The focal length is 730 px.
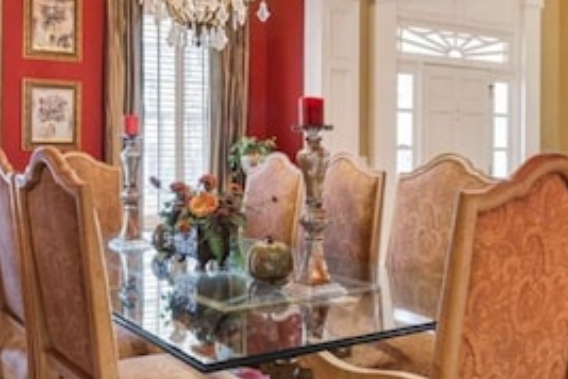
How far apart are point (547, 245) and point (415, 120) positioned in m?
5.44

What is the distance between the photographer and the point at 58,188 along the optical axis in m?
1.80

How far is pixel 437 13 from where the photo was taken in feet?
22.8

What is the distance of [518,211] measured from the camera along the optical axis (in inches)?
58.8

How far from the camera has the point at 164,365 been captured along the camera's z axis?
213cm

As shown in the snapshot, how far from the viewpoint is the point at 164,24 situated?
240 inches

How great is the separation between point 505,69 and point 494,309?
6430 mm

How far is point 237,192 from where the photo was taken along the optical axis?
2703 mm

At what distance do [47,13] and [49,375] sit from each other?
4.01 m

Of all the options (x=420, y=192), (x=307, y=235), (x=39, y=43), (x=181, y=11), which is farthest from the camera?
(x=39, y=43)

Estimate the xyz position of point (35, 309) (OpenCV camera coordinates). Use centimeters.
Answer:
(-72, 35, 209)

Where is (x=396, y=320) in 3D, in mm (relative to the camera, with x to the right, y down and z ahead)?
(321, 375, 2058)

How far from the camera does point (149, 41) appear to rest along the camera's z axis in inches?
234

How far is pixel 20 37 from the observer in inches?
214

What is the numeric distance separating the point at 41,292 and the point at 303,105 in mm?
956

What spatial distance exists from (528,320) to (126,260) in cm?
207

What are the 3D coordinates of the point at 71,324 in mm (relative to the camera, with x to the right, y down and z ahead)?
(-550, 352, 1862)

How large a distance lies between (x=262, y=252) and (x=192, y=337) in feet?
2.08

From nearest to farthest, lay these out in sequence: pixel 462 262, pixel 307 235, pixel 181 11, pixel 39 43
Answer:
pixel 462 262 → pixel 307 235 → pixel 181 11 → pixel 39 43

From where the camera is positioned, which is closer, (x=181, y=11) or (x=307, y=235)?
(x=307, y=235)

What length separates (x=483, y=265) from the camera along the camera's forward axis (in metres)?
1.46

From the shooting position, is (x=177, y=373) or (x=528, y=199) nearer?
(x=528, y=199)

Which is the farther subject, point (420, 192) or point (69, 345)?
point (420, 192)
